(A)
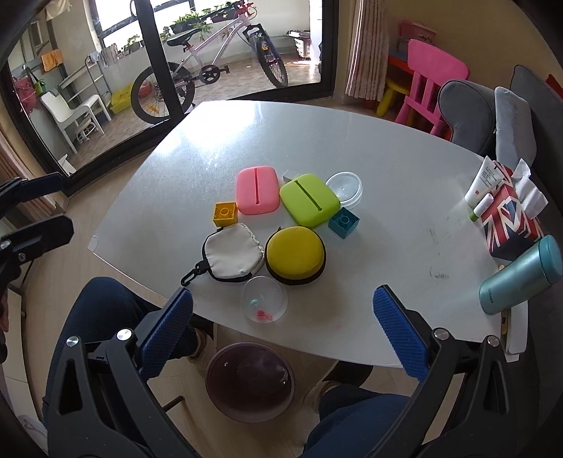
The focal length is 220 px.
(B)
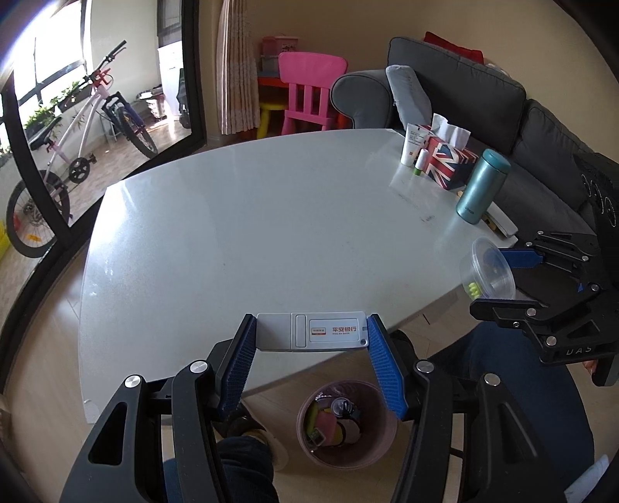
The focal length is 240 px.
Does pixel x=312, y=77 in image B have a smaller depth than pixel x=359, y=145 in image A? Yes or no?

No.

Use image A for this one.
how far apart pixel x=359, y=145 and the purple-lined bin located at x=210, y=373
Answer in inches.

Approx. 24.3 in.

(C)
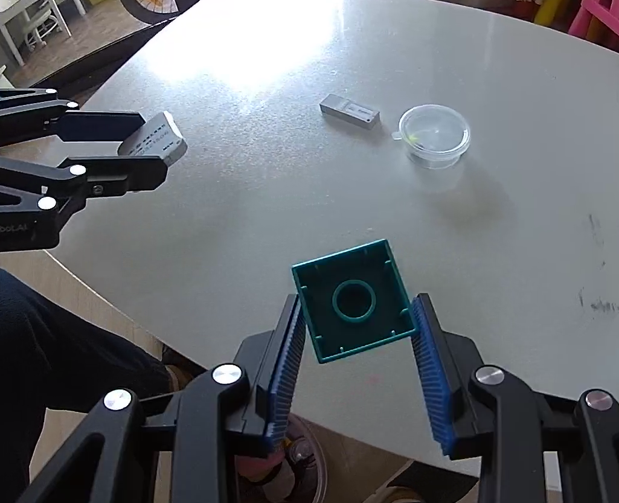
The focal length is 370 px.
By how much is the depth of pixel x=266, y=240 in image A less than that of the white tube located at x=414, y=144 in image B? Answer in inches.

6.9 in.

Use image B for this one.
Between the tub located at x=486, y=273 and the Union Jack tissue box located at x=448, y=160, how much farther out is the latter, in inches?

Approx. 11.9 in.

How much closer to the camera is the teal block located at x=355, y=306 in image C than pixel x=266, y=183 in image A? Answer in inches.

9.2 in.

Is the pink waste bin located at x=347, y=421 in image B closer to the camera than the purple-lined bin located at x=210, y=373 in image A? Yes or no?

No.

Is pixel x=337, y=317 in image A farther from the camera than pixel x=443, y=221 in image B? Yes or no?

No.

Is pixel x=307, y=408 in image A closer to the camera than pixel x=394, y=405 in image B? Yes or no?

No.

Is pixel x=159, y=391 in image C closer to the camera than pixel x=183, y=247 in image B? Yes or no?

No.

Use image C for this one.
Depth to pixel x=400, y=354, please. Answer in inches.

Approx. 9.0 in.

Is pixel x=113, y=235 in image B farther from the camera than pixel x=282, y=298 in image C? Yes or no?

Yes.

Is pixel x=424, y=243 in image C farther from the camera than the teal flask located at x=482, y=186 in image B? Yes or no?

No.

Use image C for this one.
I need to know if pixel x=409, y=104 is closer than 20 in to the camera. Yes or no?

Yes.

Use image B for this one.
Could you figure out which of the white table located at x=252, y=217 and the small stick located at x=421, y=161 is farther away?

The small stick.

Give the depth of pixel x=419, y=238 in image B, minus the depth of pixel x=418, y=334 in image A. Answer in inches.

12.4 in.

